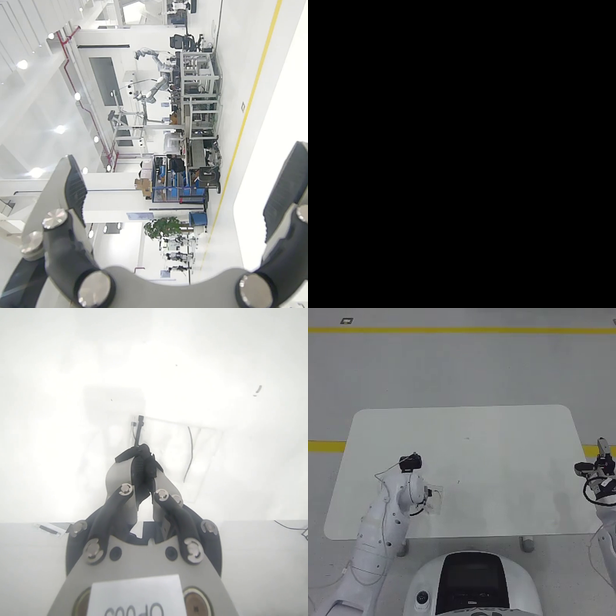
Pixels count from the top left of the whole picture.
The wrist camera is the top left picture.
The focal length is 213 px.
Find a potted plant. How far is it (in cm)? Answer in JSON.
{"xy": [164, 229], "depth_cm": 625.2}
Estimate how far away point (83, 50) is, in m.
6.43
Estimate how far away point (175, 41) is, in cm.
553.2
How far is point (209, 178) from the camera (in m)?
4.60
